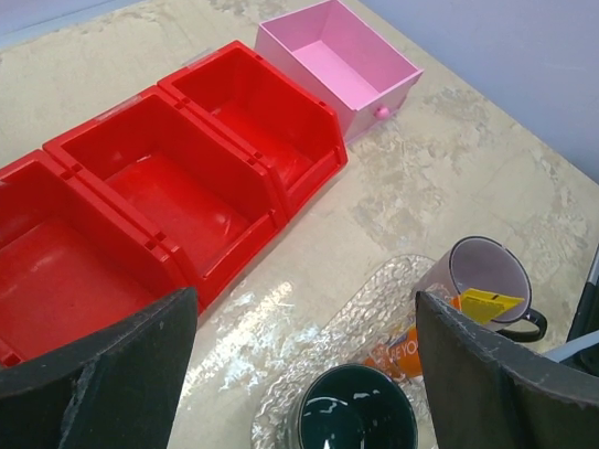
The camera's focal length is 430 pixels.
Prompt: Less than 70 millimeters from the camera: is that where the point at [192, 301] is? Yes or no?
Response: No

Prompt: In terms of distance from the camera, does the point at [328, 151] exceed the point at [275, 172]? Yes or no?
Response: Yes

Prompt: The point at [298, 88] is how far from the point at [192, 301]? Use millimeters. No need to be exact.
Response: ~371 millimeters

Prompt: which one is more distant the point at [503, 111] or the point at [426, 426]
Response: The point at [503, 111] is the more distant one.

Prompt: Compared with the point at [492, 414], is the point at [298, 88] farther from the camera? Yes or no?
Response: Yes

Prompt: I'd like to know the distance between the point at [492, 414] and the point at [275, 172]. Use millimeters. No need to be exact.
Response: About 346 millimeters, straight-line.

